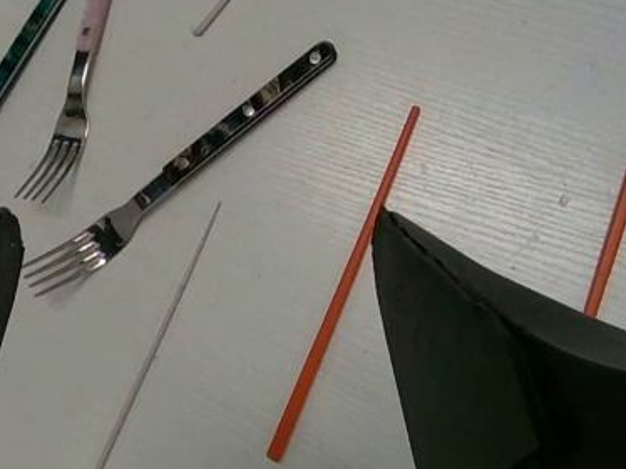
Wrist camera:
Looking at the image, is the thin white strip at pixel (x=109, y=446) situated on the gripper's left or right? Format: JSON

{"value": "left"}

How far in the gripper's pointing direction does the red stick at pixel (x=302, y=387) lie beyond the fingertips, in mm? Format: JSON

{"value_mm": 32}

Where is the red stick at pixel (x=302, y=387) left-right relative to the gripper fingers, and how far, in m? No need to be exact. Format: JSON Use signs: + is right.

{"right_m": 0.04}

